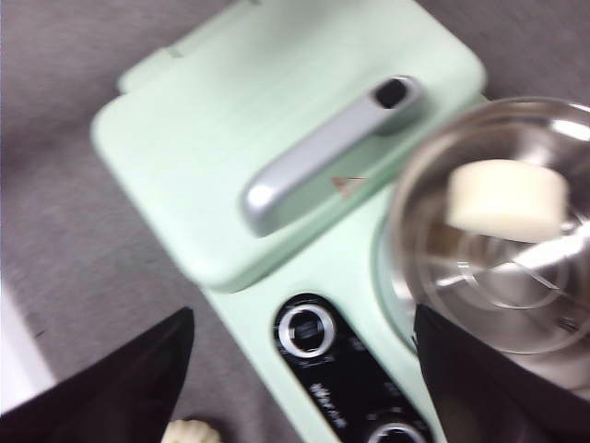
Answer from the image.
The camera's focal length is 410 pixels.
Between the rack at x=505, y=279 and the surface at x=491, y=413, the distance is 19.0 centimeters.
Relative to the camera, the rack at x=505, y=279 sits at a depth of 25.0 centimeters.
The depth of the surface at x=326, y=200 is 27.2 centimeters.
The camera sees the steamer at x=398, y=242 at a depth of 21.2 centimeters.
